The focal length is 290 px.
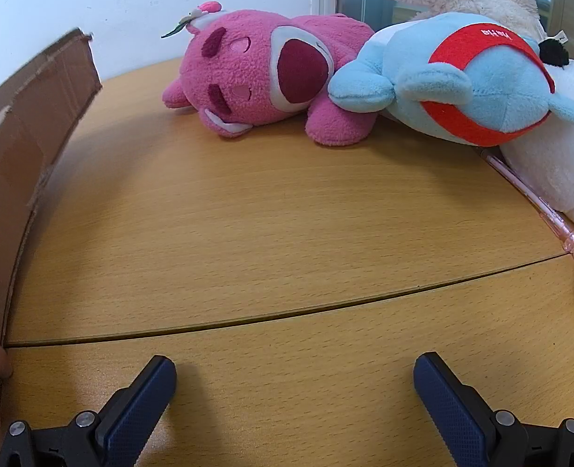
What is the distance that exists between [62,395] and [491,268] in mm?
279

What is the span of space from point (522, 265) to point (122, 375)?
0.267 m

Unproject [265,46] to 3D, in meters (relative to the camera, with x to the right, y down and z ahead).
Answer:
(-0.018, -0.152, 0.196)

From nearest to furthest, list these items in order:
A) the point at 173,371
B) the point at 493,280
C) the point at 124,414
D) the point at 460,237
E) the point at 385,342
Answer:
the point at 124,414
the point at 173,371
the point at 385,342
the point at 493,280
the point at 460,237

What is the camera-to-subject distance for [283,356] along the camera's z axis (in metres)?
0.127

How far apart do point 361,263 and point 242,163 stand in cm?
13.7

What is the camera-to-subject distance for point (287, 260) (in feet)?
0.546

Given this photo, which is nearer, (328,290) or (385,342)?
(385,342)

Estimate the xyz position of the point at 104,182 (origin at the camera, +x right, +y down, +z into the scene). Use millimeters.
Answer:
(-174, -54, 234)

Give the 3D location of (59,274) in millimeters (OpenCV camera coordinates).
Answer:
(-170, 24, 163)

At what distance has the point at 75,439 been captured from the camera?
48 mm

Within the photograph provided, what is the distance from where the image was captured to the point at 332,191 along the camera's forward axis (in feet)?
0.690

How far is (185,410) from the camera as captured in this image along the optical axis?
0.108 m

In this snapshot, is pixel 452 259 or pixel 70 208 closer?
pixel 452 259

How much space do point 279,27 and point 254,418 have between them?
27.3cm

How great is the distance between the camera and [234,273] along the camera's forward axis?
0.162 meters

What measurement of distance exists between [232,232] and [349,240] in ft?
0.245

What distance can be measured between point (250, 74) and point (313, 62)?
5.5cm

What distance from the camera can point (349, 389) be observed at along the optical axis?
0.374ft

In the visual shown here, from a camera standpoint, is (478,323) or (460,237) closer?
(478,323)

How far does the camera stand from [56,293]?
0.152 metres

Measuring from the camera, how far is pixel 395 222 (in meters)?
0.187

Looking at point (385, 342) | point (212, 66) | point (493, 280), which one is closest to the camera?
point (385, 342)
